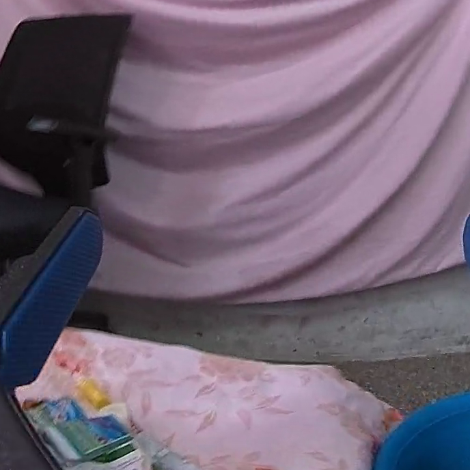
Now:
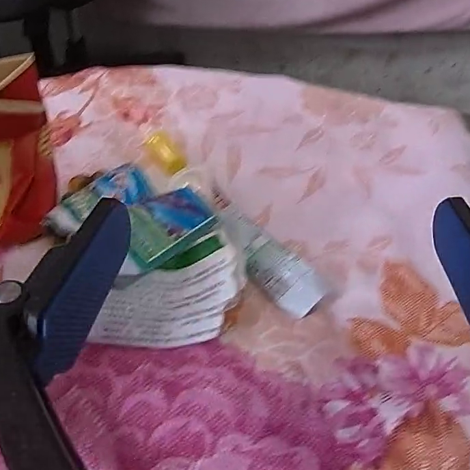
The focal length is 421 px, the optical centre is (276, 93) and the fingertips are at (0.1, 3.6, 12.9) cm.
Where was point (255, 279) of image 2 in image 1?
out of view
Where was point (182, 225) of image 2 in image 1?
[108, 436]
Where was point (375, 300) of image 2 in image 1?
out of view
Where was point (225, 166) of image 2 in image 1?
[139, 407]
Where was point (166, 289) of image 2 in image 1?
out of view
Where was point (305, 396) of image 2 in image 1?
out of view
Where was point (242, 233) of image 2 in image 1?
[150, 447]
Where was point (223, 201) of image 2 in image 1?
[137, 429]
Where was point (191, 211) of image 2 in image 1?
[114, 429]
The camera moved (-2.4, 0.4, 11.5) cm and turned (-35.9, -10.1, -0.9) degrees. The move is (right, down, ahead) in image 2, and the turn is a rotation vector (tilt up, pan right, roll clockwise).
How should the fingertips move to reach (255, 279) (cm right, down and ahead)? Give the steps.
Match in image 1: out of view, so can't triangulate
Depth by eye ≈ 18.1 cm
Right of the camera ≈ -1.0 cm
Down from the camera ≈ 8.6 cm
Offset = (right, down, depth) - fingertips = (-1.0, 8.6, 18.1) - (0.1, 3.6, 12.9) = (-1.1, 5.0, 5.2) cm
Between the fingers? no
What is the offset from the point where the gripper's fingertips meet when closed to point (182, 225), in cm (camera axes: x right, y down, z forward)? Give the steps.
Match in image 1: (108, 436)
Lens distortion: too large to triangulate
Depth by eye ≈ 18.3 cm
Right of the camera ≈ -4.3 cm
Down from the camera ≈ 6.1 cm
Offset = (right, down, depth) - fingertips = (-4.3, 6.1, 18.3) - (0.1, 3.6, 12.9) = (-4.4, 2.5, 5.4) cm
Between the fingers? no
